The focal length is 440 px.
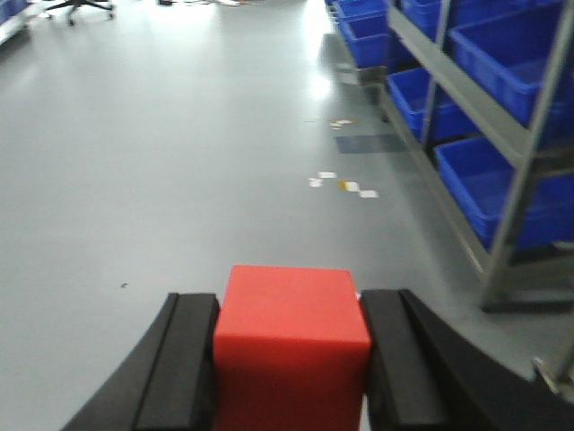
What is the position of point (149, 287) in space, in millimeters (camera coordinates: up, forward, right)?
(-264, 1350, -415)

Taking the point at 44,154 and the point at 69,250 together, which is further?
the point at 44,154

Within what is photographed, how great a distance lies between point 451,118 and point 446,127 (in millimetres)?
68

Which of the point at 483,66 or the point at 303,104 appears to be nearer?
the point at 483,66

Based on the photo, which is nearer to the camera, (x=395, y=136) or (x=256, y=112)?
(x=256, y=112)

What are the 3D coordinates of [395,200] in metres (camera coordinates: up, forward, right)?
(0.001, 1.669, 0.410)

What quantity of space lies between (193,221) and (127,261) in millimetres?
269

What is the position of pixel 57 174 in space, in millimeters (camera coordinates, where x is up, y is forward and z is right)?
(119, 2031, -1038)

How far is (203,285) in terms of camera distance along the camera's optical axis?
1.478 meters

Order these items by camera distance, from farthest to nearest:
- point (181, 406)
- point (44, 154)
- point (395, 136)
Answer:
1. point (395, 136)
2. point (44, 154)
3. point (181, 406)

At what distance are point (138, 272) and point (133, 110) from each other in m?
1.319

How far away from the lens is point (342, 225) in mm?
1521

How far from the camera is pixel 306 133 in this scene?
223.5 cm

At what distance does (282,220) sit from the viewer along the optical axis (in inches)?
59.74

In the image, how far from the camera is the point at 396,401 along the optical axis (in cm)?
7.9

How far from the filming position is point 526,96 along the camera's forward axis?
1.257 metres

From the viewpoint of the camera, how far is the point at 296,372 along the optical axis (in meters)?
0.096

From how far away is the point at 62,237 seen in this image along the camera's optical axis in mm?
1561

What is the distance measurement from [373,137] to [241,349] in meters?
2.148

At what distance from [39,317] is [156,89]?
182.6cm

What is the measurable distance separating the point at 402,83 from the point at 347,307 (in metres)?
2.084

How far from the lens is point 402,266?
1.448m

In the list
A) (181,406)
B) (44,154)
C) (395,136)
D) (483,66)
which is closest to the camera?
(181,406)
